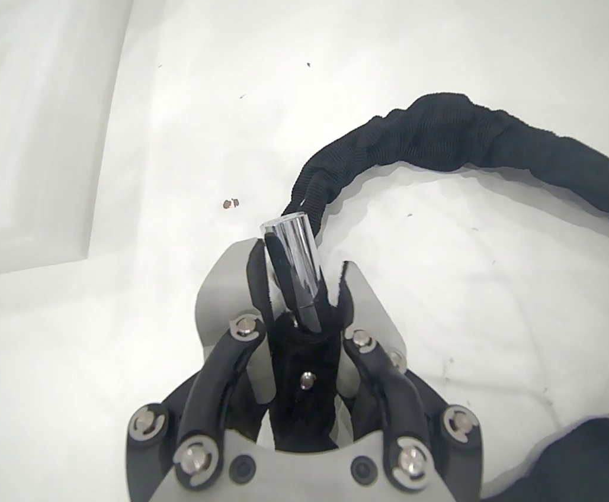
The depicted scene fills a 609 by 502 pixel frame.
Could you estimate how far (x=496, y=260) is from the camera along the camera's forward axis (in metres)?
0.128

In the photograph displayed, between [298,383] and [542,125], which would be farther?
[542,125]

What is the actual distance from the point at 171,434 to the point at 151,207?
13.7cm

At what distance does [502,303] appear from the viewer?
0.397 feet

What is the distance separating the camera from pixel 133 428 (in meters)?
0.066

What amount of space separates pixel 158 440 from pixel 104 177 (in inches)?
7.01

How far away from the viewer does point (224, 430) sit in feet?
0.201

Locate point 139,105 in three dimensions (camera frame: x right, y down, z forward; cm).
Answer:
(-11.4, -10.1, 19.8)

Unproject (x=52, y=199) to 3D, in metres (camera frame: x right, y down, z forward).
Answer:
(-0.140, -0.029, 0.153)

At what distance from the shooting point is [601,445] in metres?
0.090

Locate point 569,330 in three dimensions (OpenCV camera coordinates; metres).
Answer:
(0.114, 0.034, 0.113)

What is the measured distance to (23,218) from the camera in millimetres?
136

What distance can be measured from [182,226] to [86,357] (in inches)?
3.41

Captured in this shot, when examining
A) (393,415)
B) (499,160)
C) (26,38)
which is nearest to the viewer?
(393,415)

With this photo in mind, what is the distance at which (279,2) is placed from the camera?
0.209 m

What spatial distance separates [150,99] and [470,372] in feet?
0.822

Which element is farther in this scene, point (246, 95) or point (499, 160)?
point (246, 95)

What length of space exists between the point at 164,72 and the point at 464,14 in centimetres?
20.5

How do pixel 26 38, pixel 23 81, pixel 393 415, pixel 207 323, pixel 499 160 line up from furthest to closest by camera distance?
pixel 26 38 > pixel 23 81 > pixel 499 160 > pixel 207 323 > pixel 393 415

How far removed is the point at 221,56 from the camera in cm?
20.0

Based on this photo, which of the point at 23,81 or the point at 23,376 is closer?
the point at 23,376

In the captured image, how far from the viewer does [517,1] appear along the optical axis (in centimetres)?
17.6
